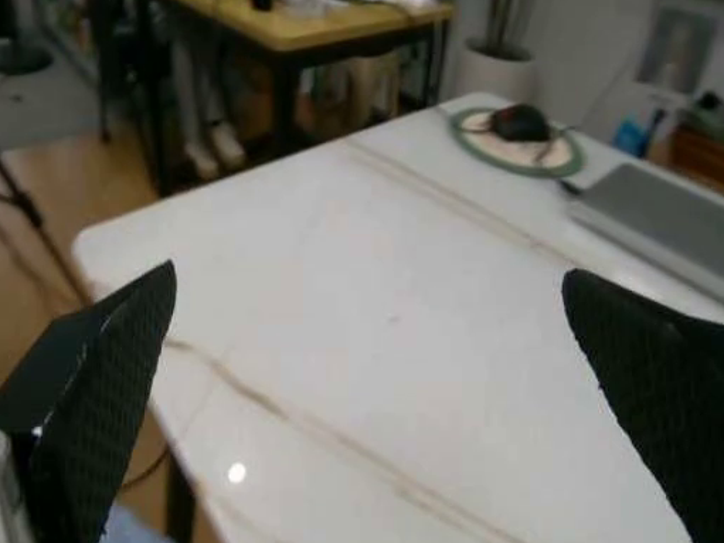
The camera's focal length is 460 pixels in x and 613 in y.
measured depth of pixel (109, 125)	2.36 m
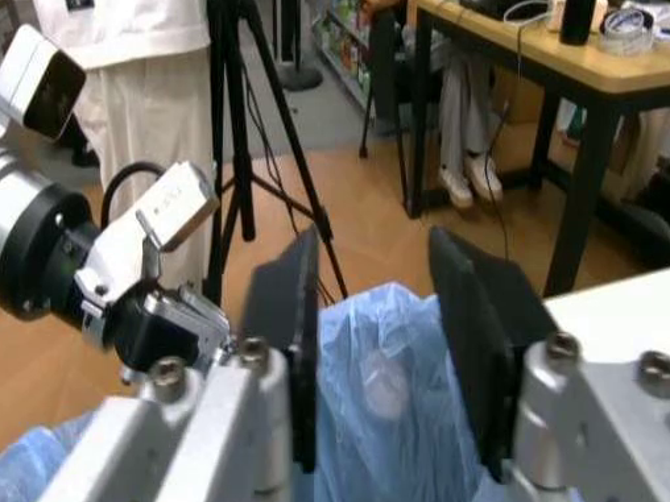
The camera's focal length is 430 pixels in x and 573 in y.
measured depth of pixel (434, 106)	1.89 m
